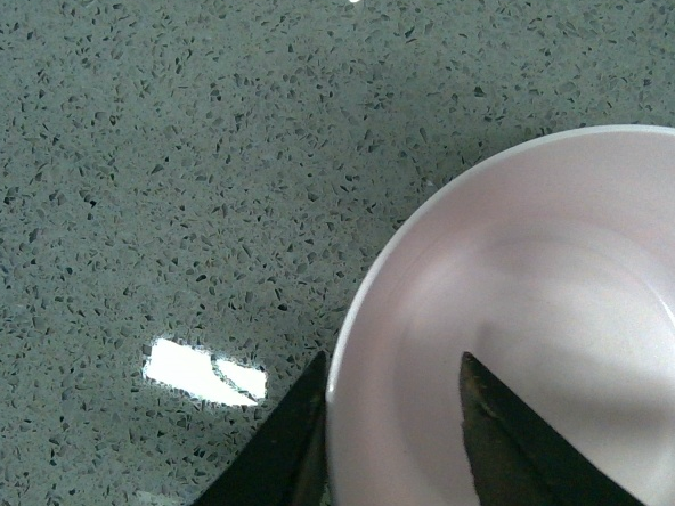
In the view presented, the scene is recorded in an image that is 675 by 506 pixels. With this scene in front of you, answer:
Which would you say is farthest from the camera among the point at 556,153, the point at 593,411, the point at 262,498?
the point at 593,411

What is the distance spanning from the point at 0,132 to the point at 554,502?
0.17 meters

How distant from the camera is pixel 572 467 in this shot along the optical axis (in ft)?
0.21

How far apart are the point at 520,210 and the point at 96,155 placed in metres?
0.12

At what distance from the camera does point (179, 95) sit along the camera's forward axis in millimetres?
139

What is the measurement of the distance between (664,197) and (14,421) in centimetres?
18.1

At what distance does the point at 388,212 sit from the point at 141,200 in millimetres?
73

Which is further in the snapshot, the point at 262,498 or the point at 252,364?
the point at 252,364

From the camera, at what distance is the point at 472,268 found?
12.8 cm

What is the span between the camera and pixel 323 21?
0.14 m

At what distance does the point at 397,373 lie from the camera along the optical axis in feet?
0.41

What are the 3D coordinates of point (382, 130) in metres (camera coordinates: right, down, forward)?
(0.013, -0.037, 0.136)

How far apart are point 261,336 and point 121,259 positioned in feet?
0.15

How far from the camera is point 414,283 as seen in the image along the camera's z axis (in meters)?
0.12

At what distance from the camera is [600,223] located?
12.0 cm

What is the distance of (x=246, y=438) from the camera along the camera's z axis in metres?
0.13

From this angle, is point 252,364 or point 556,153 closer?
point 556,153

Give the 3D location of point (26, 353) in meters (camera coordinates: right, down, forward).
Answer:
(-0.089, 0.029, 0.130)

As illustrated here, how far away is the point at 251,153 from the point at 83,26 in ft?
0.22

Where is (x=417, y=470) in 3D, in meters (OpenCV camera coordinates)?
(0.022, 0.059, 0.121)

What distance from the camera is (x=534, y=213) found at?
0.392 ft

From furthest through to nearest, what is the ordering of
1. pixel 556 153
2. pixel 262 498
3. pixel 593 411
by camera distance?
pixel 593 411, pixel 556 153, pixel 262 498

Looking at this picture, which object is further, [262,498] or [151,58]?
[151,58]
